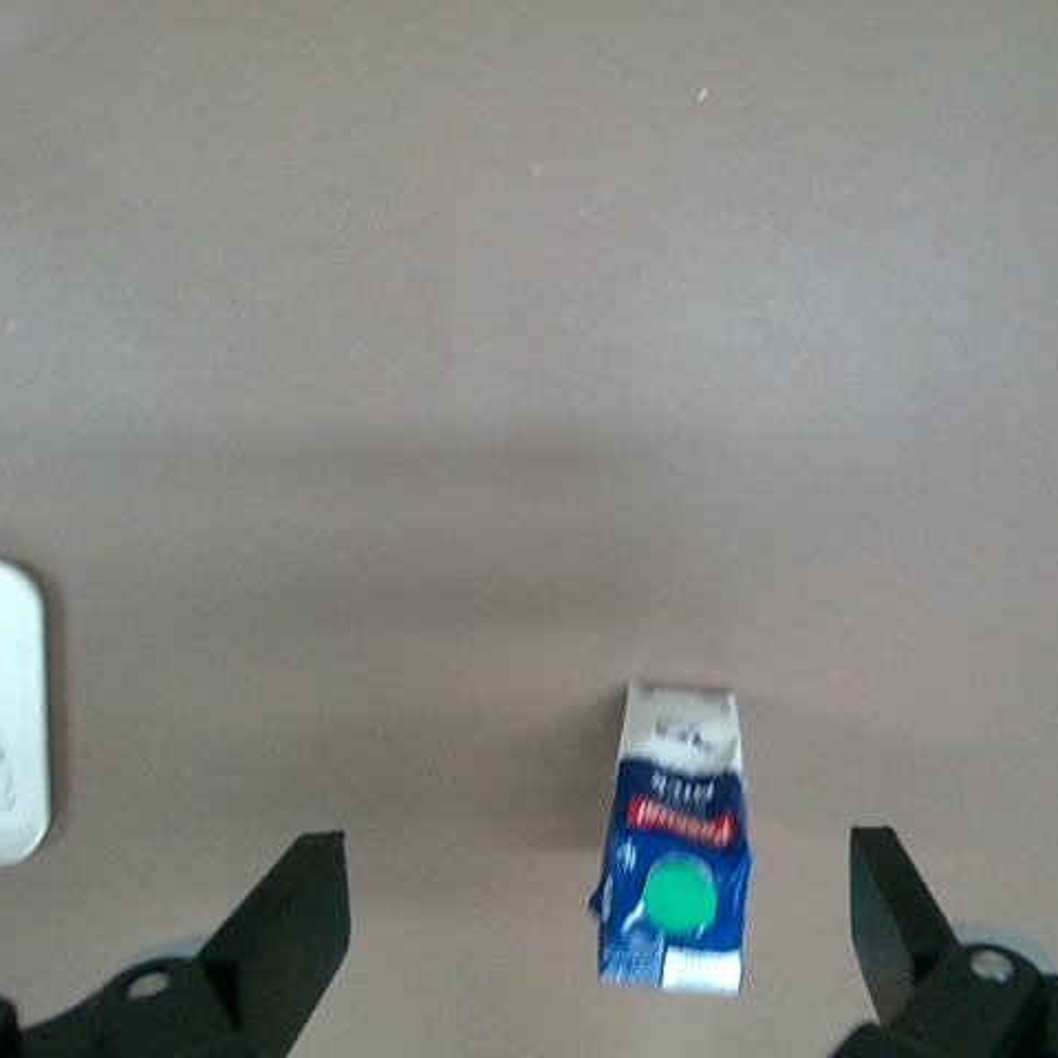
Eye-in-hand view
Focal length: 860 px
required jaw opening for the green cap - 3.4 cm.
